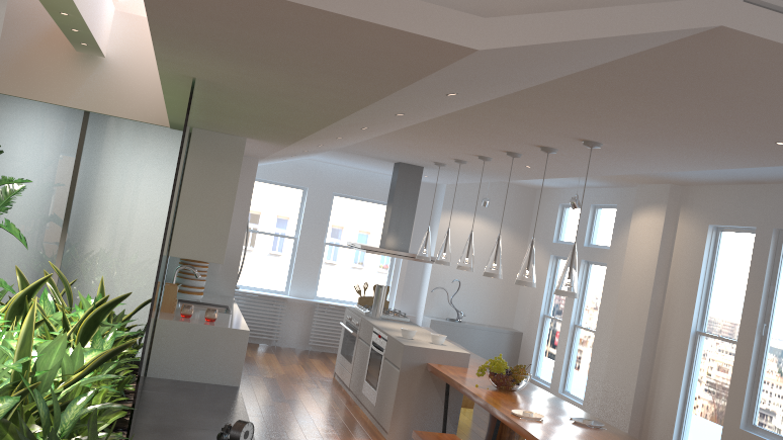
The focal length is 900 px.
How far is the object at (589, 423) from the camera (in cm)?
603.0
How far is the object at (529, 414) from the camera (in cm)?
592.8
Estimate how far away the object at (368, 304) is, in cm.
1034.3
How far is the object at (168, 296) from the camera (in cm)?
721.7
